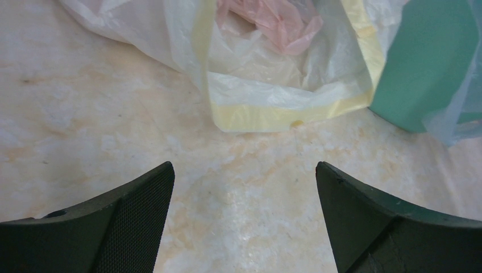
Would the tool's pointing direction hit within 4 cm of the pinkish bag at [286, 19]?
No.
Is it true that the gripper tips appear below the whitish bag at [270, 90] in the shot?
Yes.
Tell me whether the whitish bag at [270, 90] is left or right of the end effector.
Right.
